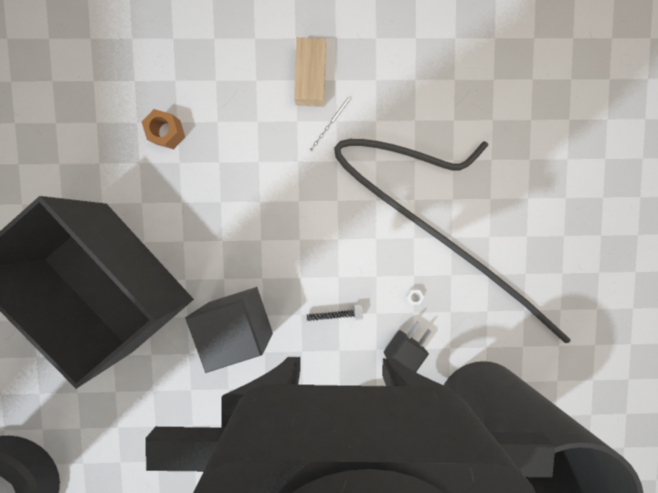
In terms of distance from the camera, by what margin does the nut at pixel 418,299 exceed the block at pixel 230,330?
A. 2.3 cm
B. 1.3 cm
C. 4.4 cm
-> C
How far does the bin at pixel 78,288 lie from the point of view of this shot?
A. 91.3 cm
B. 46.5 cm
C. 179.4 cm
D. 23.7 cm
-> D
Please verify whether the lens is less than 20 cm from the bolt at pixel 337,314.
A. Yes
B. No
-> B
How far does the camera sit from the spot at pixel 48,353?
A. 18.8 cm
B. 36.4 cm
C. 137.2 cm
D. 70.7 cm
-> A
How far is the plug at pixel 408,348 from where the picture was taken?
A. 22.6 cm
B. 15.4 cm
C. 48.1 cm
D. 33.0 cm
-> A
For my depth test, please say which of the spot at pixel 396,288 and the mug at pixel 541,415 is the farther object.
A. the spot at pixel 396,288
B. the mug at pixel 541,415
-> A
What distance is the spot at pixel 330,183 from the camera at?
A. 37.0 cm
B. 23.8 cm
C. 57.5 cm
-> B
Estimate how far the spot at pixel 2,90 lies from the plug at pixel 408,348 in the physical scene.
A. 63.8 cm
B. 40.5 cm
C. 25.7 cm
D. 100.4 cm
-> B
